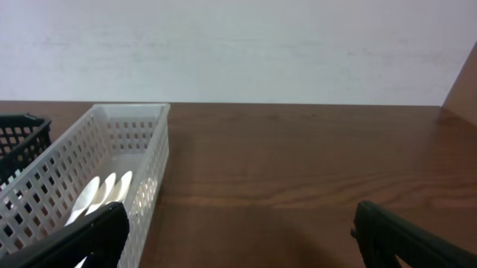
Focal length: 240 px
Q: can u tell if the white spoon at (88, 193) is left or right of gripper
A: left
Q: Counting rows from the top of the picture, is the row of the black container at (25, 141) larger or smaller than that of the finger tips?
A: Smaller.
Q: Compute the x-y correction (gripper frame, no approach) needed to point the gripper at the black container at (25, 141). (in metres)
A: left: 0.268, down: 0.064
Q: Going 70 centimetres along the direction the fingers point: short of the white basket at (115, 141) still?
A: No.
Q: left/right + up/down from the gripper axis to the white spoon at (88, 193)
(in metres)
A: left: 0.200, down: 0.136
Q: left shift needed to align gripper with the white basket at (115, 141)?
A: Yes.
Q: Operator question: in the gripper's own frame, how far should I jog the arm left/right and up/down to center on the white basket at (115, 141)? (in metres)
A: left: 0.206, down: 0.111
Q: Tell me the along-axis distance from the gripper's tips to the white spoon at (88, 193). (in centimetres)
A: 18.6
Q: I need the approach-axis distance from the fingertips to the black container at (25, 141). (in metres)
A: 0.198
